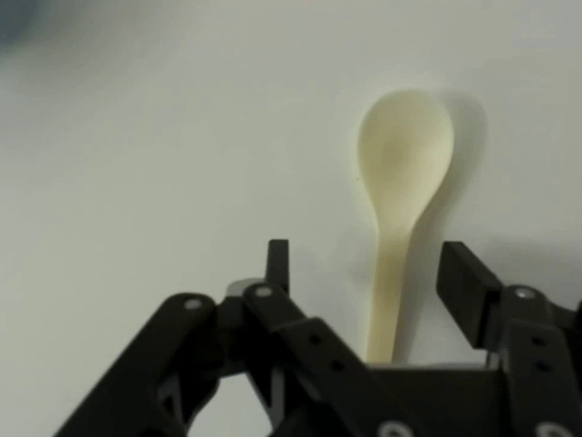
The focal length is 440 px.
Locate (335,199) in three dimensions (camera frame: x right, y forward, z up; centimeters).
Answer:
(1.8, 18.4, 0.8)

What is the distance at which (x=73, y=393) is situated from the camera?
21.3 centimetres

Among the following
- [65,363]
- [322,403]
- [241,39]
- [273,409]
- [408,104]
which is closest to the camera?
[322,403]

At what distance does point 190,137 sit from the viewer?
195 mm

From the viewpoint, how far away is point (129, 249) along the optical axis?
0.666 ft

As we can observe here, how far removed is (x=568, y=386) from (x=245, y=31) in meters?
0.169

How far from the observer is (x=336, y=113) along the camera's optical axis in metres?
0.183

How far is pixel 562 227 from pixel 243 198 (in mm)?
125

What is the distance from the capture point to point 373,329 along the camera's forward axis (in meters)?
0.179

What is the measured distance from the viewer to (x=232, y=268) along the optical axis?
19.4 cm

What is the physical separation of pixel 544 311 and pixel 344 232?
0.270ft

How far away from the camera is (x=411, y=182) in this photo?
17.2cm

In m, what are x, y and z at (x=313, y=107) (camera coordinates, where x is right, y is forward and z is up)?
(0.009, 0.185, 0.046)

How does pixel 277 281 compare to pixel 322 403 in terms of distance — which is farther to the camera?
pixel 277 281

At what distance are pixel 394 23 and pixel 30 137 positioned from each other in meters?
0.174

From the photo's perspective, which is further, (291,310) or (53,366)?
(53,366)

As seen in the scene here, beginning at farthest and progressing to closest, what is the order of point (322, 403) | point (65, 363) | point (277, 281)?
point (65, 363)
point (277, 281)
point (322, 403)

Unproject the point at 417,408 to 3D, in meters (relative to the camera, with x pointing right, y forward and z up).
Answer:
(0.024, 0.084, -0.036)

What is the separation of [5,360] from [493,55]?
0.260m

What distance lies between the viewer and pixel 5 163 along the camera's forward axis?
0.214 meters

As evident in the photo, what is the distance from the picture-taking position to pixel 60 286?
0.210 meters

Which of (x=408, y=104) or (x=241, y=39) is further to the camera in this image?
(x=241, y=39)

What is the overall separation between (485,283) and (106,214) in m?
0.161
